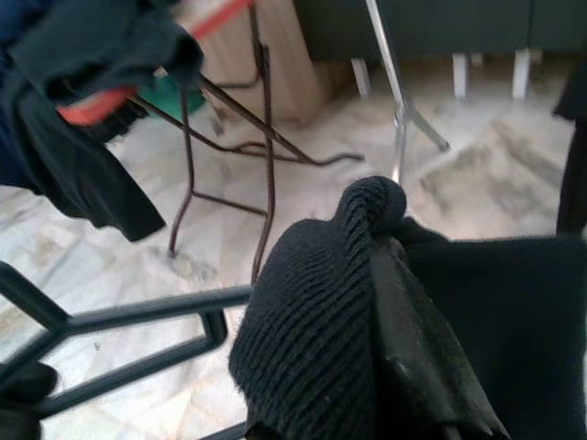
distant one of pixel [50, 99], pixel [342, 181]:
Pixel [342, 181]
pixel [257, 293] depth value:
7 centimeters
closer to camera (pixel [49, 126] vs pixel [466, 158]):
Pixel [49, 126]
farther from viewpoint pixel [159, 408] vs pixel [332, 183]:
Pixel [332, 183]
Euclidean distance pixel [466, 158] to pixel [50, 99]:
107 centimeters
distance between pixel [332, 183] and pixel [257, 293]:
120 centimeters
